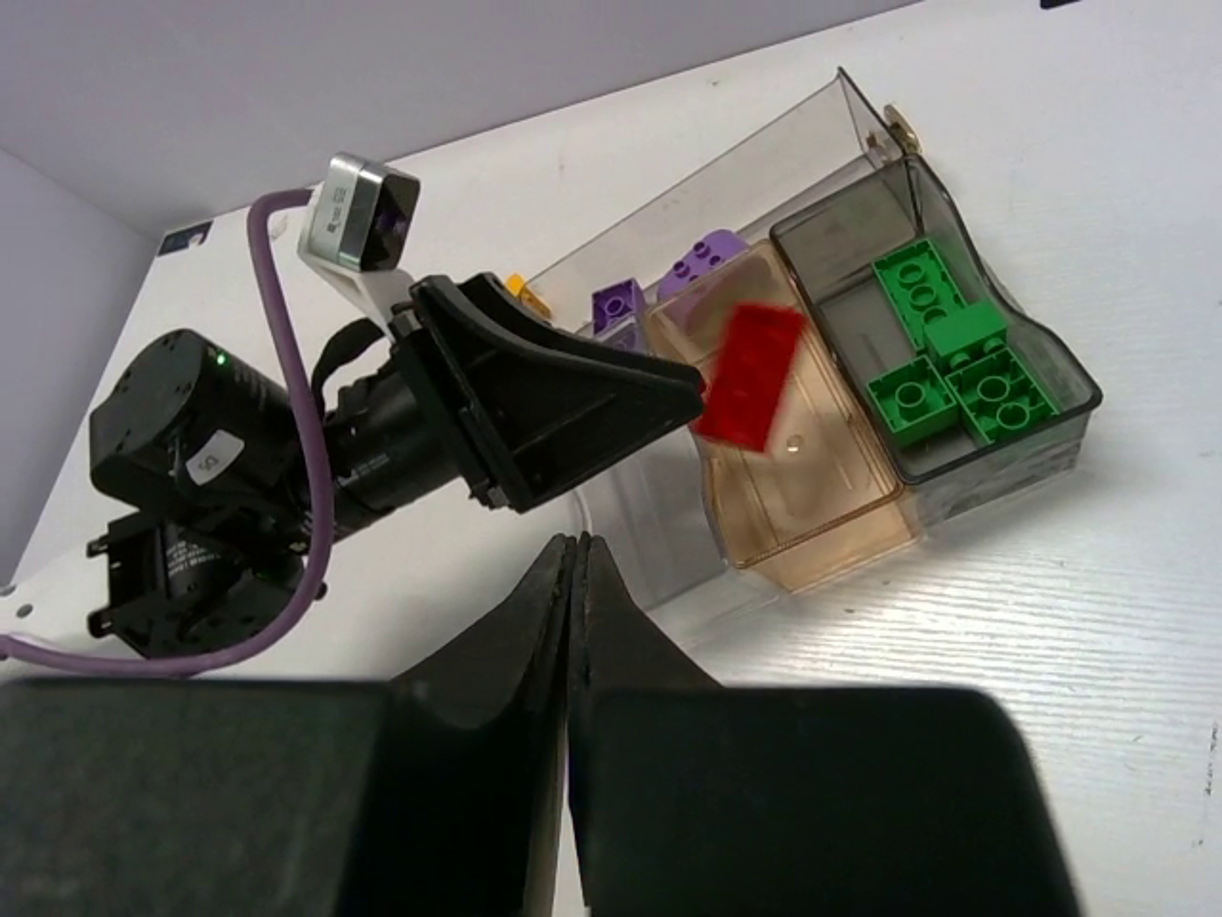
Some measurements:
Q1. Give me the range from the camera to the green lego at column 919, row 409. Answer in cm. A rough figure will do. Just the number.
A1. 35

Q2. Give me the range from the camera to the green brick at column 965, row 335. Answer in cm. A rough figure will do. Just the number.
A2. 34

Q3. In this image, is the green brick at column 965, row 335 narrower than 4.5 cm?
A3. yes

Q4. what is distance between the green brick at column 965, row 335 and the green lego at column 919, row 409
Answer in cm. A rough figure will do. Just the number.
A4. 4

